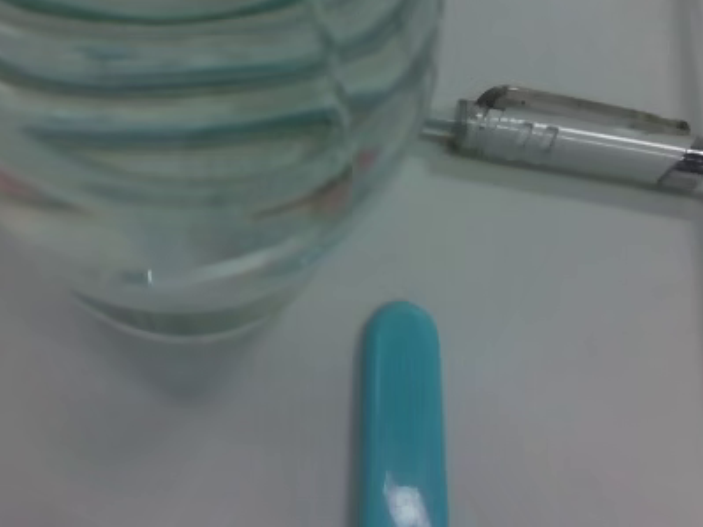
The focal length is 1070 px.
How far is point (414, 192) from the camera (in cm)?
23.1
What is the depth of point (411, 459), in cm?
21.0
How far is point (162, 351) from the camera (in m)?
0.221
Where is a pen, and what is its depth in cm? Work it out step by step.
Location: (515, 126)
Edge pixels: (579, 175), (592, 103)
Size in the image = sqrt((592 - 579)^2 + (175 - 103)^2) = 73 px
Actual size: about 1.6 cm
Depth = focal length * actual size / size in the image = 1070 * 1.6 / 73 = 23.5 cm
